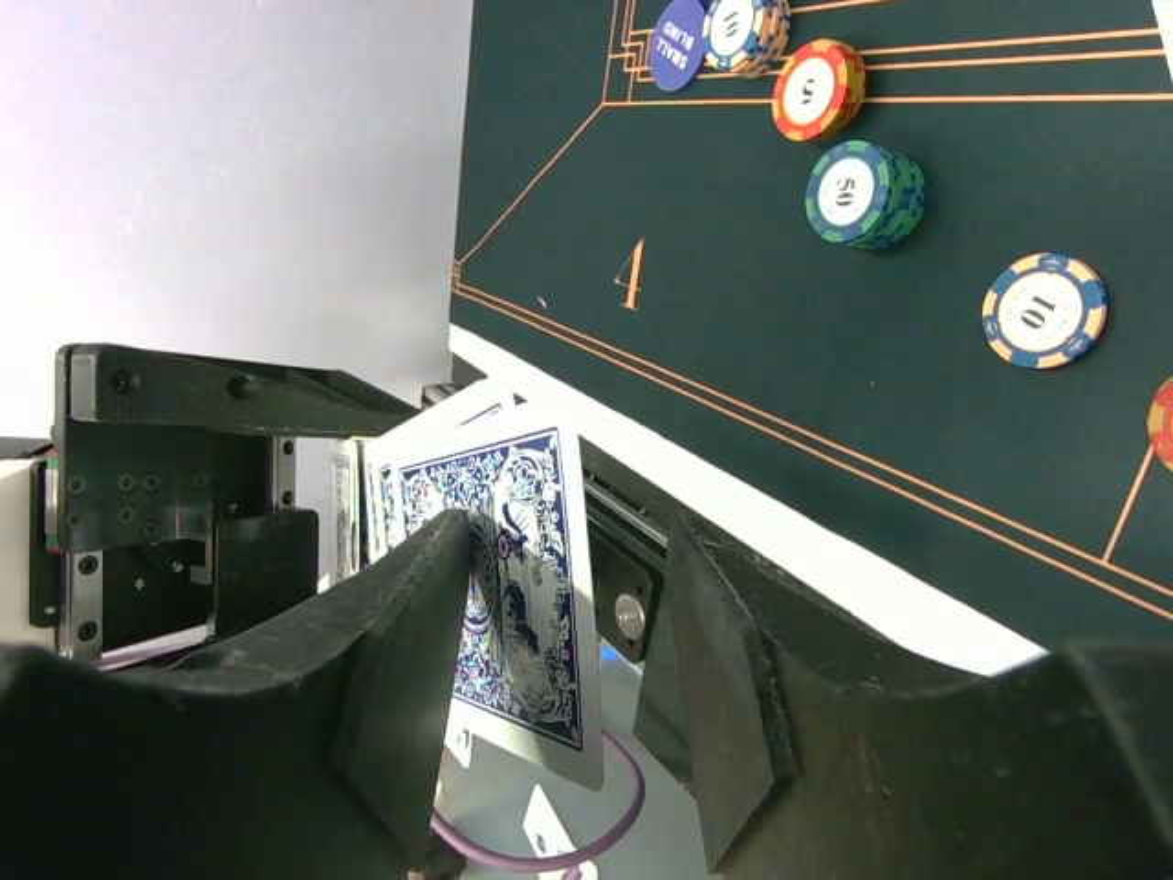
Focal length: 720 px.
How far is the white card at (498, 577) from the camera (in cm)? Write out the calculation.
Physical size ≈ 6.7 cm
Edges: (483, 423), (516, 753)
Size in the image = √((516 - 483)² + (753 - 423)²) = 332 px
Depth = focal length × physical size / size in the image = 720 × 6.7 / 332 = 14.5 cm
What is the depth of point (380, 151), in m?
0.643
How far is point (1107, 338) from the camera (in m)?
0.244
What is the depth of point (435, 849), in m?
0.758
